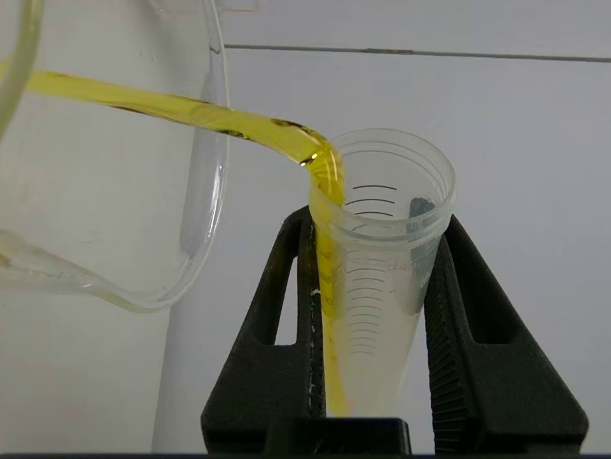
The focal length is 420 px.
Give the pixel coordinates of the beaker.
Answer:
(116,159)

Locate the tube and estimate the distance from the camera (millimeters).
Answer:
(373, 268), 134 millimeters

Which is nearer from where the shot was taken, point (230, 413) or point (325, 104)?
point (230, 413)

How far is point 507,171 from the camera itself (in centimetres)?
35.1

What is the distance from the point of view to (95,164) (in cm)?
23.9

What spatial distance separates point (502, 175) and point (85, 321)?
0.33 m

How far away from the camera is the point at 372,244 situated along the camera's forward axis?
128 mm

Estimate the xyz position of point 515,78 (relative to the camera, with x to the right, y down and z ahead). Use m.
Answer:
(0.192, -0.138, 0.366)

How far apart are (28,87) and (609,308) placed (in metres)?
0.41

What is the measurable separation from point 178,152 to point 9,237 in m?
0.18

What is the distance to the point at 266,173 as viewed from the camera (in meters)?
0.37

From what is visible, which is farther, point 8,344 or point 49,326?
point 49,326

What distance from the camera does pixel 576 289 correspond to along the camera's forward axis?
325mm

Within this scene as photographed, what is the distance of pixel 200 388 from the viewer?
1.132 feet

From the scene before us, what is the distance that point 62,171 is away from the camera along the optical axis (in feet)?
0.70

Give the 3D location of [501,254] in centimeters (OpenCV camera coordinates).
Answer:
(16.6, 2.1, 33.9)

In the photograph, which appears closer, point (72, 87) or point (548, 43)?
point (72, 87)

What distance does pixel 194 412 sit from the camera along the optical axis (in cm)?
34.2

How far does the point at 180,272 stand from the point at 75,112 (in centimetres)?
17.1
